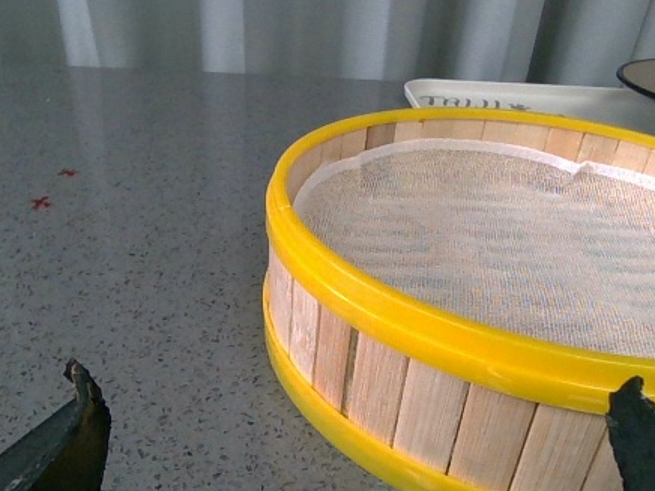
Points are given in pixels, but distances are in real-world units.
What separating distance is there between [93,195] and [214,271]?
0.120m

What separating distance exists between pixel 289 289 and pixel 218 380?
5.3 cm

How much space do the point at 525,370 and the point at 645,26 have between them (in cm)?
65.2

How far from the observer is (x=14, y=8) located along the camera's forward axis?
0.652 meters

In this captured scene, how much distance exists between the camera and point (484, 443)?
168 mm

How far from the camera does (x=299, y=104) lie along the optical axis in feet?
1.938

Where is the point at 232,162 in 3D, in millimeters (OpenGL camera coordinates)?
(-69, 59, -434)

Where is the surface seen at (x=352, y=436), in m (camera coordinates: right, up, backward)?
(0.008, -0.063, -0.196)

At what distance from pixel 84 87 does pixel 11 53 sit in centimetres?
14.7

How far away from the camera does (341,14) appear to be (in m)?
0.669

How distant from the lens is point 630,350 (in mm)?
219

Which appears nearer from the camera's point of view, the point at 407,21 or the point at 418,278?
the point at 418,278

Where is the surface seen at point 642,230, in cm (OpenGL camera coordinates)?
(15.8, 0.7, -30.8)

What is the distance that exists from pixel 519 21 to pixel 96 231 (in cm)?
52.2

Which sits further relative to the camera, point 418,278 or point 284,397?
point 418,278

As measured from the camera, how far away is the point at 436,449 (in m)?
0.178

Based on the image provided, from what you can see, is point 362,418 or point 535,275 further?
point 535,275

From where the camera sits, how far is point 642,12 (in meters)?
0.659

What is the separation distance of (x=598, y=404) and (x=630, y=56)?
25.39 inches

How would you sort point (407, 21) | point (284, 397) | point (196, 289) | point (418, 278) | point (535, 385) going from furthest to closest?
point (407, 21), point (196, 289), point (418, 278), point (284, 397), point (535, 385)

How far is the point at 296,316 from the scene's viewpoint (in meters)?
0.206

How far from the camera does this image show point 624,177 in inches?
12.85

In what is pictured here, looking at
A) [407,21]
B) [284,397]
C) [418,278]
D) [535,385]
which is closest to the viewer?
[535,385]
